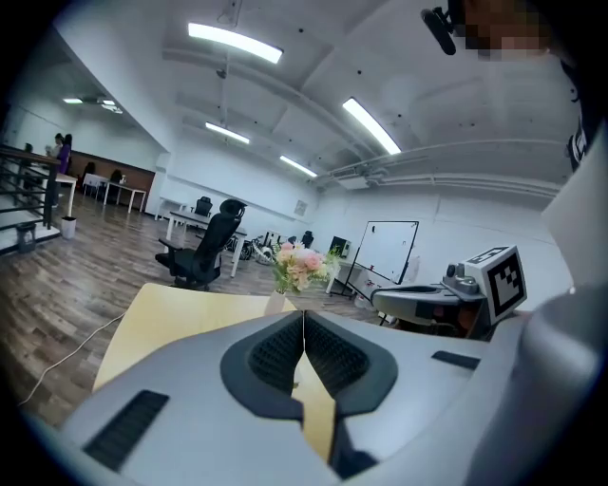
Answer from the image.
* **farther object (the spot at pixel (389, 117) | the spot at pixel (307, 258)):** spot at pixel (389, 117)
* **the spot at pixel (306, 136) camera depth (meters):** 3.56
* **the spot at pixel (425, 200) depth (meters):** 2.79
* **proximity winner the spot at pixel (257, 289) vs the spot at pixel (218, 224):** spot at pixel (218, 224)
